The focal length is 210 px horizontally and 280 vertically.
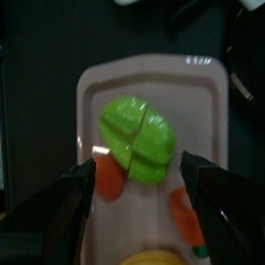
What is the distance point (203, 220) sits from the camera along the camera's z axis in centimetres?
11.6

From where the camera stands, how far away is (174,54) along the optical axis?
20.3 centimetres

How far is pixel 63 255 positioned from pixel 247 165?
0.543 ft

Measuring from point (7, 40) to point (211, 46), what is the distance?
9.76 inches

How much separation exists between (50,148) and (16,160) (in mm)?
56

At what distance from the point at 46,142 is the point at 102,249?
11.6 cm

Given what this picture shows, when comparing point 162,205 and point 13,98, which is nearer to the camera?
point 162,205

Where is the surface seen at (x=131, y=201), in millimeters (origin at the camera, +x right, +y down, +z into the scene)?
(-1, 54, 216)

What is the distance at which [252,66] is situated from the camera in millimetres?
180

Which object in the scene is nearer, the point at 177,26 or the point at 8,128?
the point at 177,26

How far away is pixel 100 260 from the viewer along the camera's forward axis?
0.743 ft

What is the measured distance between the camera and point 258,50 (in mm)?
178

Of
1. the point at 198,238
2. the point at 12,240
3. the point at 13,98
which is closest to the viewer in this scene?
the point at 12,240

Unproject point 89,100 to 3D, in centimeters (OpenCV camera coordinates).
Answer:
(-4.8, -2.6, 22.8)

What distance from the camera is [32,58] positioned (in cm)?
25.4

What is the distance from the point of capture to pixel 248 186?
0.304 ft

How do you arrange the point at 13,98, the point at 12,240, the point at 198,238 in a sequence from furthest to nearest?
the point at 13,98, the point at 198,238, the point at 12,240

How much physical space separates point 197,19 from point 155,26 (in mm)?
41

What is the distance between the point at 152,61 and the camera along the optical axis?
20.4 cm

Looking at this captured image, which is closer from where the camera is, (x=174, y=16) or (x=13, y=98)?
(x=174, y=16)

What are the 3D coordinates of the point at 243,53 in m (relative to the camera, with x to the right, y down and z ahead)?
(0.097, -0.052, 0.182)

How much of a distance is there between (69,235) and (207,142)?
0.462 feet

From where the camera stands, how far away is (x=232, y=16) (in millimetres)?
191
